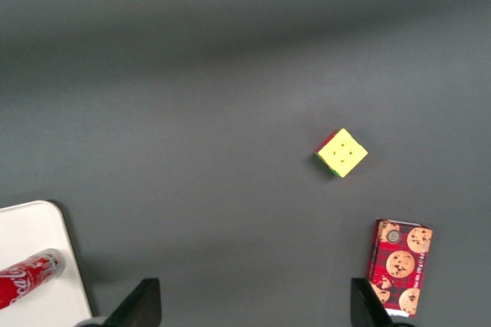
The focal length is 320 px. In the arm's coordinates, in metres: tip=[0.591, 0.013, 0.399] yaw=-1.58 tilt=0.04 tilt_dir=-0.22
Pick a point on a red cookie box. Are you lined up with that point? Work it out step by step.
Red cookie box: pixel (401, 243)
Spot straight below the gripper: (266, 183)
Error right in the picture ≈ 0.222 m
Error up in the picture ≈ -0.101 m
Picture right, in the arm's axes = (cos(yaw), sin(yaw)) = (cos(-1.58), sin(-1.58)) = (-0.009, -1.000)
Picture up, in the arm's axes = (-sin(yaw), cos(yaw)) = (1.000, -0.009)
Move = error right × picture right + error up × picture up = 0.222 × (-0.009, -1.000) + (-0.101) × (1.000, -0.009) = (-0.103, -0.221) m
Goal = tip + move = (0.591, 0.013) + (-0.103, -0.221) = (0.488, -0.208) m
Distance to move = √((-0.103)² + (-0.221)²) = 0.244 m
Lined up (within 0.02 m)? 0.244 ≥ 0.02, so no
